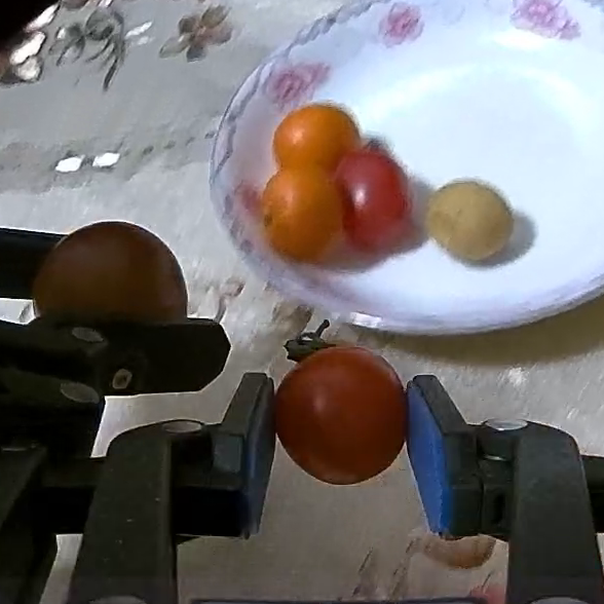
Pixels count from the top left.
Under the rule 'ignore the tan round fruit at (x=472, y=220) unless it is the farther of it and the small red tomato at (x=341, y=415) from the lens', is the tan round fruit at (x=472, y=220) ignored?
no

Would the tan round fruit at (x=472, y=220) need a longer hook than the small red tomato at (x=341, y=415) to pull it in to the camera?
yes

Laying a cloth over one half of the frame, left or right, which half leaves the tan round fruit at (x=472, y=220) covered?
right

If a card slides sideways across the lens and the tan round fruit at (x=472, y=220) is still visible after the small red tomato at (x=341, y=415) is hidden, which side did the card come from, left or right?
left

